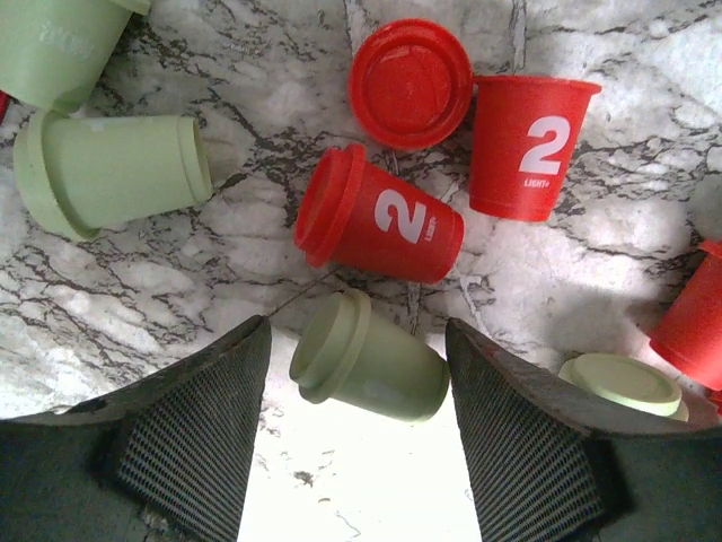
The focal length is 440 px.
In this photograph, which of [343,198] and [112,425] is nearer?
[112,425]

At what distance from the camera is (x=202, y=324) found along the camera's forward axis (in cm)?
15.2

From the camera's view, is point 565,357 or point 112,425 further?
point 565,357

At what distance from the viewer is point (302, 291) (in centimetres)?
15.1

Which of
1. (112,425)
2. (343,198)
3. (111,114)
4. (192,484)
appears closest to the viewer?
(112,425)

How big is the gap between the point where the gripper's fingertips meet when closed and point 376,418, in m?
0.039

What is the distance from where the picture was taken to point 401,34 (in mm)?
129

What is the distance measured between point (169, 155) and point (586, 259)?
13.5cm

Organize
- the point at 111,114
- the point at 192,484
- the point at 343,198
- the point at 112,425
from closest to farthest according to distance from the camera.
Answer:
the point at 112,425 → the point at 192,484 → the point at 343,198 → the point at 111,114

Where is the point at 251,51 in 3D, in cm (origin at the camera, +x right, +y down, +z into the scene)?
(-3.4, -6.8, 13.5)

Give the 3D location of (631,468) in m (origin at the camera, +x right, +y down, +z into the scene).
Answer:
(0.031, 0.022, 0.049)

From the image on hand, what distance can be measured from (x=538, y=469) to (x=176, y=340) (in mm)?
124

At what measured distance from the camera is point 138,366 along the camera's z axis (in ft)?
0.508

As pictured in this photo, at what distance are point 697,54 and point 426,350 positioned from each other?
12.7cm

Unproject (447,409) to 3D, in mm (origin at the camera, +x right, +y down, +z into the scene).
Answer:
(32, 50, 161)

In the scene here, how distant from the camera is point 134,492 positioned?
0.063 metres

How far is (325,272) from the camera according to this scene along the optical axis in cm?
15.0

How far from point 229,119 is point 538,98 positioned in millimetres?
91

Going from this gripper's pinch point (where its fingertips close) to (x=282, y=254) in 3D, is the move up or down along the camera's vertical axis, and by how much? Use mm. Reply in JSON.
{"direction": "up", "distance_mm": 24}

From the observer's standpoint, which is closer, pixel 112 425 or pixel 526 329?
pixel 112 425

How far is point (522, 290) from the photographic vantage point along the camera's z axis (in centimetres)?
15.2

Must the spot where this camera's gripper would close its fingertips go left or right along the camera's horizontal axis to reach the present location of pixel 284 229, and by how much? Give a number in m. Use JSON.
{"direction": "left", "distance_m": 0.019}

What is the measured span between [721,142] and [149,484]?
0.185m

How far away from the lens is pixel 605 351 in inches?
6.21

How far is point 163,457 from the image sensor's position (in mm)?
71

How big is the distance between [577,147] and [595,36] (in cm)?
3.4

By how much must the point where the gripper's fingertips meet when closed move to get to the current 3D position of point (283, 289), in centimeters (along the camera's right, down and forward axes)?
(-2.0, -1.2, 0.1)
